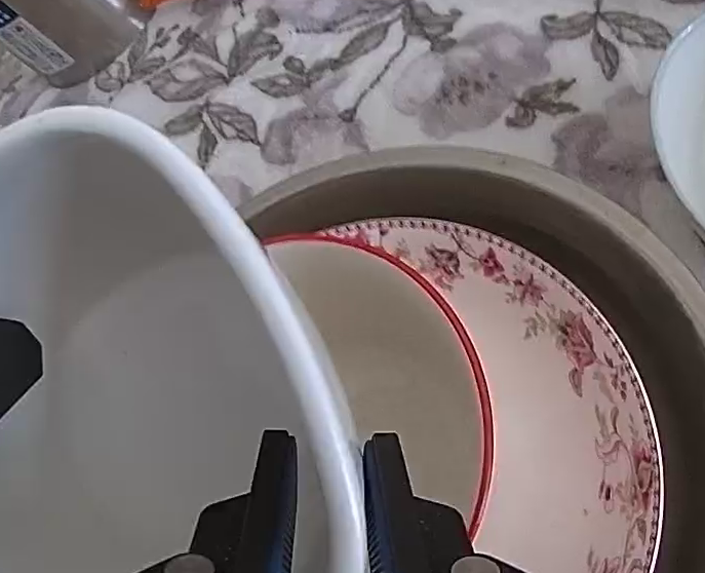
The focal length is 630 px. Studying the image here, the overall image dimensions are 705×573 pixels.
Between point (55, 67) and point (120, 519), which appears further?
point (55, 67)

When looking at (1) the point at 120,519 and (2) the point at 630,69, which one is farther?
(2) the point at 630,69

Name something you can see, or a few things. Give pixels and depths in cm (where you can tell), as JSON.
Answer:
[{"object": "floral plate", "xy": [564, 339], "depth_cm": 18.4}, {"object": "grey metal pan", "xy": [698, 300], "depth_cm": 15.6}, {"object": "red-rimmed bowl", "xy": [398, 361]}, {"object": "large white bowl", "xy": [123, 300], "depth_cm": 14.5}]

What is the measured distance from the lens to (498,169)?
19.6 cm

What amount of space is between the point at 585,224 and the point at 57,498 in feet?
0.544

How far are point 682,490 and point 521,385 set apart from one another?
0.065m

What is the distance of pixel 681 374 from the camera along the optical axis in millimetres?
157

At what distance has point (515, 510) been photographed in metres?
0.188

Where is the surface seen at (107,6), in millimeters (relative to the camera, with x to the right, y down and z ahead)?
(-172, -199, 392)

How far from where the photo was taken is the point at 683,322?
6.23 inches

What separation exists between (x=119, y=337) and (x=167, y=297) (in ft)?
0.055

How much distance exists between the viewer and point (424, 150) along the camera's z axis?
21.1 cm

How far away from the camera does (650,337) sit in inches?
6.52

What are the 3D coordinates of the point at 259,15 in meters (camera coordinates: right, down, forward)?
(-0.053, -0.158, 0.341)

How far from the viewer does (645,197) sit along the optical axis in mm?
232

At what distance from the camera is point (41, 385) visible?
0.146m

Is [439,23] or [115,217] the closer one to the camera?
[115,217]

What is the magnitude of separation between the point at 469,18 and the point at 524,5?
0.030 meters
